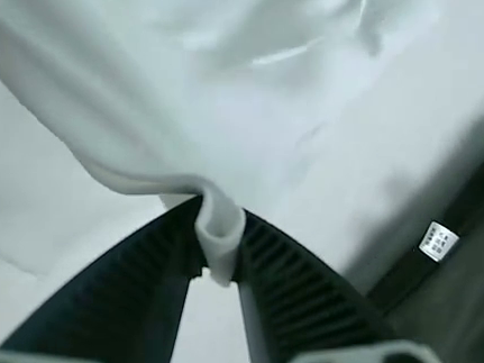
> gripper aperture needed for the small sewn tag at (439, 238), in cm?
about 1.3 centimeters
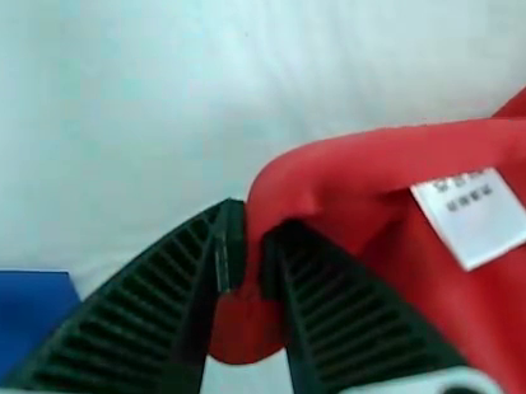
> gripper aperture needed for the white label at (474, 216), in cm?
about 2.0 centimeters
